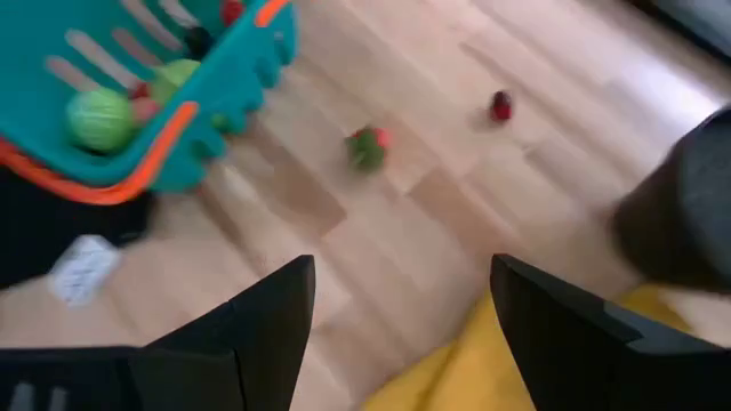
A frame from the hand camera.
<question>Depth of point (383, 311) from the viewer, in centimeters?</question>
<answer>28.0 cm</answer>
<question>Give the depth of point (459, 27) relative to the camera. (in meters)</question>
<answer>0.347 m</answer>
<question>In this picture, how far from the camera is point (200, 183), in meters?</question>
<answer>0.314 m</answer>
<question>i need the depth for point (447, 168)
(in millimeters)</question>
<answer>310 mm</answer>
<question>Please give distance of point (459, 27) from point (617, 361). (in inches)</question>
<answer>13.8 in</answer>
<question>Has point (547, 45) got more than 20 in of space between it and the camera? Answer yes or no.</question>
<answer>No</answer>
